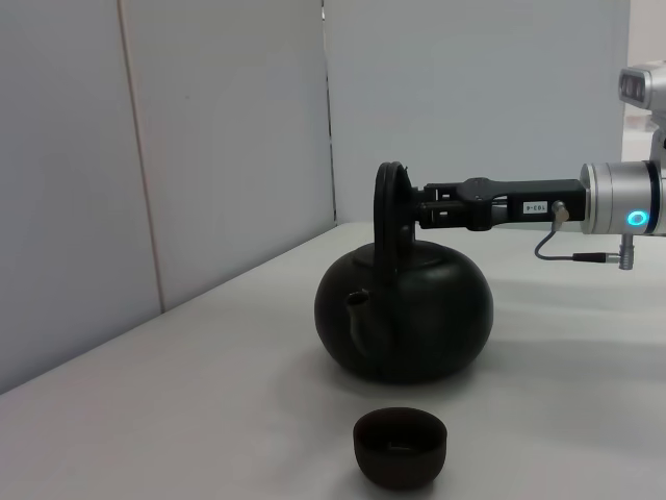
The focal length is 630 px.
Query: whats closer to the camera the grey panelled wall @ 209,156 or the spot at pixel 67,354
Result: spot at pixel 67,354
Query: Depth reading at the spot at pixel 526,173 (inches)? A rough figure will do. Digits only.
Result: 33
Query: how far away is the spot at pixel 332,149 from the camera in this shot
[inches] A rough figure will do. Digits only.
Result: 36
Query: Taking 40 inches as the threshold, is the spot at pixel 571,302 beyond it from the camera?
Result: no
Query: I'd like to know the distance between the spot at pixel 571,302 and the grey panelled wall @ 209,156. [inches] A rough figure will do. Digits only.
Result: 15
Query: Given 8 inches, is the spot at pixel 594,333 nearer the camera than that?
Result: no
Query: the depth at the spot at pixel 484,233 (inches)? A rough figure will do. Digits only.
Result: 33
